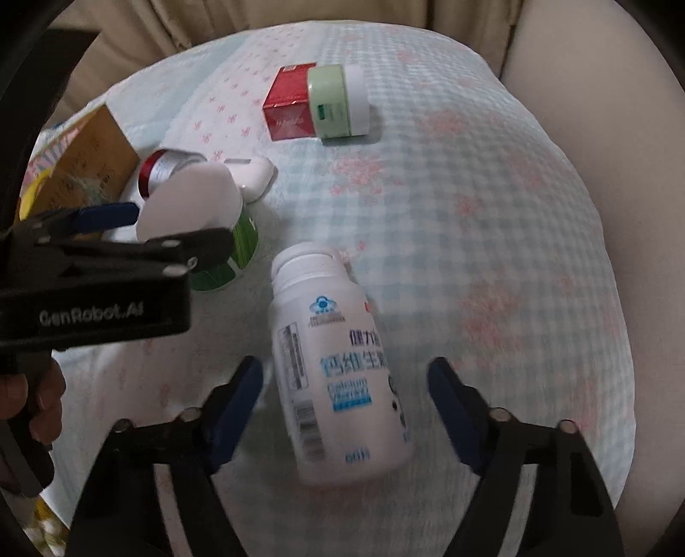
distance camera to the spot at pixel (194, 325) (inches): 5.5
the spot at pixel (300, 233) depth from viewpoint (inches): 6.3
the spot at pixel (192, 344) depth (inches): 5.3
